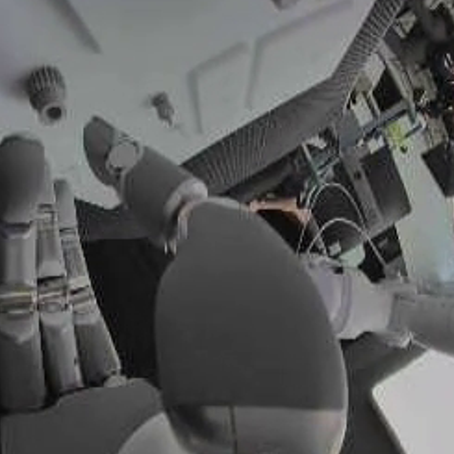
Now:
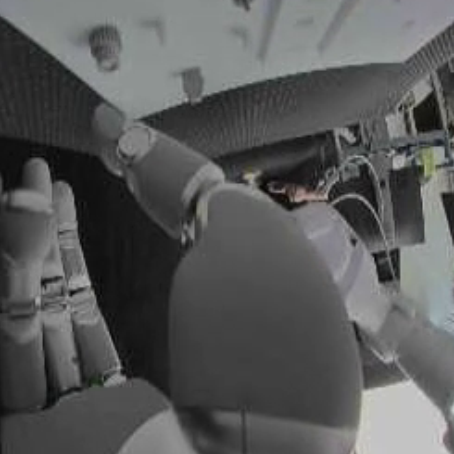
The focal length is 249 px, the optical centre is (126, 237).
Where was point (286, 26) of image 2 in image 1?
[211, 110]
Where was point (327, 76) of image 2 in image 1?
[266, 119]
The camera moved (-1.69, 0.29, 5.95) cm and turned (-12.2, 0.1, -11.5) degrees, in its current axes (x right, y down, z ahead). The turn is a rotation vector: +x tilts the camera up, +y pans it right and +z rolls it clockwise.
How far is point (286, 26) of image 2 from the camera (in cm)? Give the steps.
Match in image 1: (211, 110)
Lens distortion: too large to triangulate
Estimated depth: about 14.3 cm
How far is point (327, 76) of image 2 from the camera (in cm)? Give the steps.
Match in image 1: (266, 119)
Lens distortion: too large to triangulate
Estimated depth: about 23.6 cm
